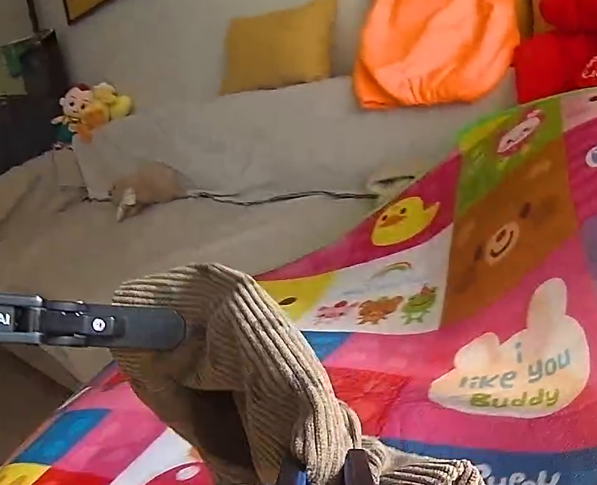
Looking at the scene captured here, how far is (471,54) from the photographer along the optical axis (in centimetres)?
105.8

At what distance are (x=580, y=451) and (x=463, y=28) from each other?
0.95m

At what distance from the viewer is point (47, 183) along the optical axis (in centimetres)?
218.5

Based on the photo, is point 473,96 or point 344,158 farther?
point 344,158

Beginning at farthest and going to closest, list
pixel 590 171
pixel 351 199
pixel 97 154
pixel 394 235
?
pixel 97 154
pixel 351 199
pixel 394 235
pixel 590 171

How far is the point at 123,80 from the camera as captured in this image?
2.24 metres

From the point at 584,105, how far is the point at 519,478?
1.634ft

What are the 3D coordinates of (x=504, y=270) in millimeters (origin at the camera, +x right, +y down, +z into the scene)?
(203, 24, 541)

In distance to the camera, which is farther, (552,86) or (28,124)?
(28,124)

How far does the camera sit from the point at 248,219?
1.29 metres

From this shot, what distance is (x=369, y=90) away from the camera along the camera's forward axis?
1193mm

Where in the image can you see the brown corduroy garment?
(238, 377)

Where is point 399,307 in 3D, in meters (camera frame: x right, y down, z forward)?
(0.119, 0.076, 0.667)

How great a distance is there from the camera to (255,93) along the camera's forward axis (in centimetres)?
159.1

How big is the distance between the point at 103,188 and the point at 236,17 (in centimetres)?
83.1

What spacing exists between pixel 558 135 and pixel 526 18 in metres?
0.58

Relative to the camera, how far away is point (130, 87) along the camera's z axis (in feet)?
7.28

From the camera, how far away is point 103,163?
210.6 cm
